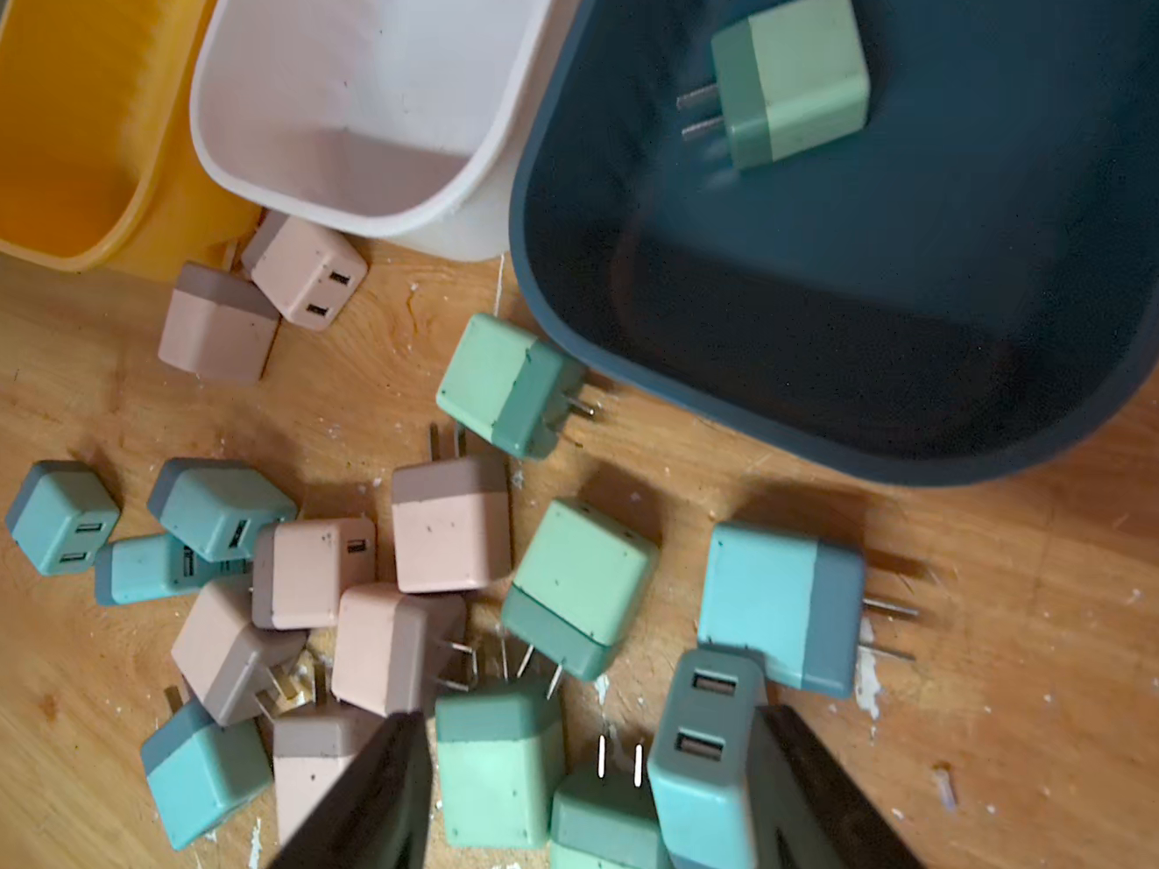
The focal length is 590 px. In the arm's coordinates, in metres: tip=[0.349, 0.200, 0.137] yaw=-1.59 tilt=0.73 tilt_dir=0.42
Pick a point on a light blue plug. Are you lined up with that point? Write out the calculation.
Light blue plug: at (66, 514)
Going straight down, the gripper lands at: (702, 636)
Offset right in the image ≈ -0.329 m
Offset up in the image ≈ 0.033 m
Image right, in the arm's axes = (cos(yaw), sin(yaw)) = (cos(-1.59), sin(-1.59)) = (-0.019, -1.000)
Image up, in the arm's axes = (-sin(yaw), cos(yaw)) = (1.000, -0.019)
Move = offset right × image right + offset up × image up = -0.329 × (-0.019, -1.000) + 0.033 × (1.000, -0.019) = (0.039, 0.328) m
New position = tip + move = (0.349, 0.200) + (0.039, 0.328) = (0.388, 0.528) m
Distance to move = √(0.039² + 0.328²) = 0.330 m
Lined up (within 0.02 m)? 0.330 ≥ 0.02, so no
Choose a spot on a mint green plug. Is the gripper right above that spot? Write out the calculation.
Mint green plug: at (790, 65)
Going straight down, the gripper lands at: (702, 636)
Offset right in the image ≈ 0.036 m
Offset up in the image ≈ 0.171 m
Image right, in the arm's axes = (cos(yaw), sin(yaw)) = (cos(-1.59), sin(-1.59)) = (-0.019, -1.000)
Image up, in the arm's axes = (-sin(yaw), cos(yaw)) = (1.000, -0.019)
Move = offset right × image right + offset up × image up = 0.036 × (-0.019, -1.000) + 0.171 × (1.000, -0.019) = (0.170, -0.039) m
New position = tip + move = (0.349, 0.200) + (0.170, -0.039) = (0.519, 0.161) m
Distance to move = √(0.170² + (-0.039)²) = 0.174 m
Lined up (within 0.02 m)? 0.174 ≥ 0.02, so no
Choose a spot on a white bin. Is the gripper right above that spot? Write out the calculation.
White bin: at (399, 3)
Going straight down, the gripper lands at: (702, 636)
Offset right in the image ≈ -0.150 m
Offset up in the image ≈ 0.275 m
Image right, in the arm's axes = (cos(yaw), sin(yaw)) = (cos(-1.59), sin(-1.59)) = (-0.019, -1.000)
Image up, in the arm's axes = (-sin(yaw), cos(yaw)) = (1.000, -0.019)
Move = offset right × image right + offset up × image up = -0.150 × (-0.019, -1.000) + 0.275 × (1.000, -0.019) = (0.278, 0.145) m
New position = tip + move = (0.349, 0.200) + (0.278, 0.145) = (0.627, 0.345) m
Distance to move = √(0.278² + 0.145²) = 0.314 m
Lined up (within 0.02 m)? 0.314 ≥ 0.02, so no
